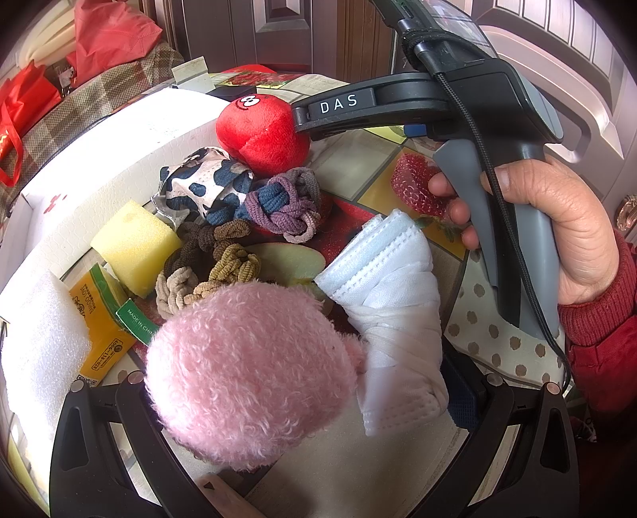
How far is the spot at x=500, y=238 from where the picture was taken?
10.0 cm

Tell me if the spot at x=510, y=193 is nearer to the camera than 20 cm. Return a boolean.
true

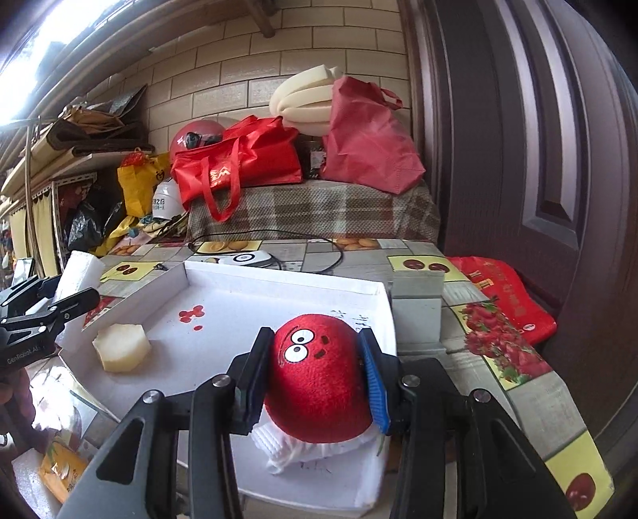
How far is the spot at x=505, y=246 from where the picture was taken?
54.1 cm

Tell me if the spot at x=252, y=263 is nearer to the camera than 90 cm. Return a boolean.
true

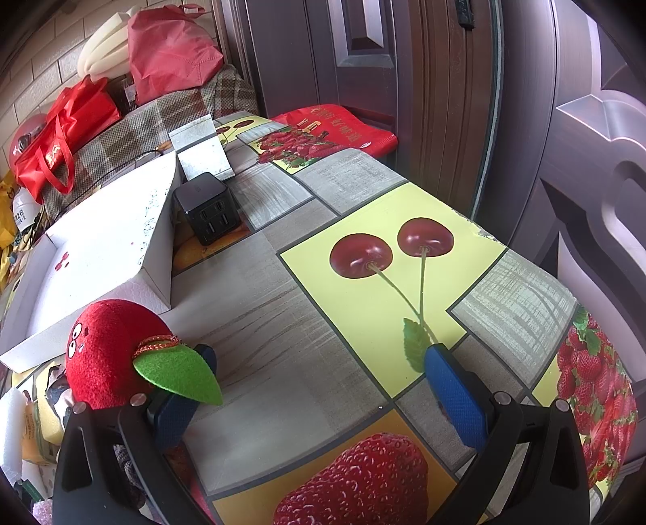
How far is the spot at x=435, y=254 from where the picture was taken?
14.7 cm

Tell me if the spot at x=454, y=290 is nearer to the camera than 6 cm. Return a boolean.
false

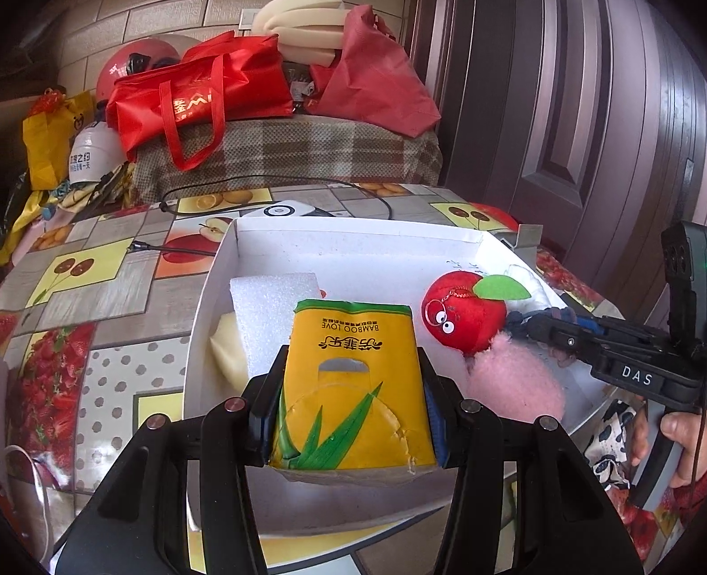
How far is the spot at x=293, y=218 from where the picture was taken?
25.0 cm

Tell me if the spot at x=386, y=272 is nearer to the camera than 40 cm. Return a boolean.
true

